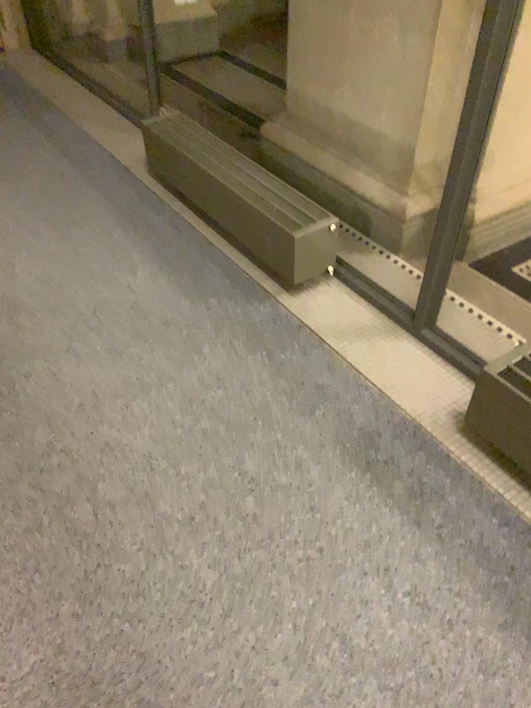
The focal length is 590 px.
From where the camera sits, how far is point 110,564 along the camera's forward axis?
4.61ft

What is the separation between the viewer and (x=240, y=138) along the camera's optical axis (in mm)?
3346

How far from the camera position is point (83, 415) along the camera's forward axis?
1.76m

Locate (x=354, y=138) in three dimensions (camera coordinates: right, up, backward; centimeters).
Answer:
(37, 87, -245)

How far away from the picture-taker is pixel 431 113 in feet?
6.87

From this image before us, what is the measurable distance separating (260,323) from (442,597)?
3.49 ft

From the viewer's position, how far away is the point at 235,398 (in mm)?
1812

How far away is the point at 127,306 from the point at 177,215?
68cm

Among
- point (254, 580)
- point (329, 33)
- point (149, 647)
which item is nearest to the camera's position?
point (149, 647)

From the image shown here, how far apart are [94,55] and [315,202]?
8.51 ft

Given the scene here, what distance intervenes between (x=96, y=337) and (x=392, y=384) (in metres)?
1.01

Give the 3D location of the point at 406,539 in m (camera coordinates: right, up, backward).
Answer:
(0.35, -0.48, -1.46)

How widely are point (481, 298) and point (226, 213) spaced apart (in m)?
1.05

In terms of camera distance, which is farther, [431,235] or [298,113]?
[298,113]

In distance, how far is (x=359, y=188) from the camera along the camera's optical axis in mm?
2479

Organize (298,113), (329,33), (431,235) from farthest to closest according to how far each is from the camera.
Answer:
(298,113), (329,33), (431,235)

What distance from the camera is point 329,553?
4.69 feet

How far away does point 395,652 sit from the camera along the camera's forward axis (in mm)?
1264

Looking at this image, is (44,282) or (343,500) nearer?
(343,500)

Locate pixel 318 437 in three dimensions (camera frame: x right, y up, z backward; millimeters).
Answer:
(156, -262, -1697)

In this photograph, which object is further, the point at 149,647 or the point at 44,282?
the point at 44,282

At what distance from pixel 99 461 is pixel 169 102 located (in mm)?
2719

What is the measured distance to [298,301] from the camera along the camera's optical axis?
214 cm
